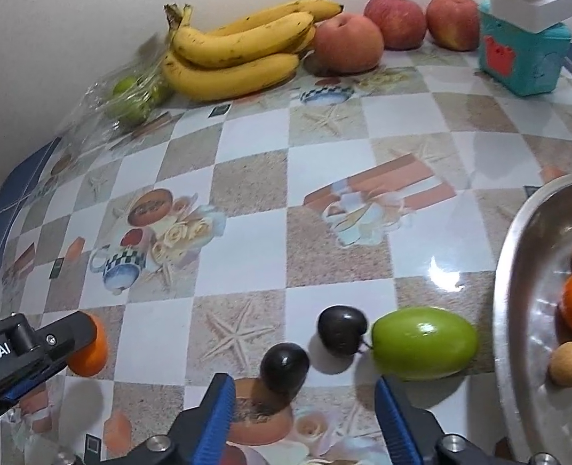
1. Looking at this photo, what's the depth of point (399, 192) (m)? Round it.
about 0.22 m
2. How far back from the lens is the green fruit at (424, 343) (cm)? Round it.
about 13 cm
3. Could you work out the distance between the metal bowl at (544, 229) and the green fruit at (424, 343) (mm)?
about 113 mm
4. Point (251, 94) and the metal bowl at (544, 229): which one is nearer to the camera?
the metal bowl at (544, 229)
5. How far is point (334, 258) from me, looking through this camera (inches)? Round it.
about 8 in
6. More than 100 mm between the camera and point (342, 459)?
yep
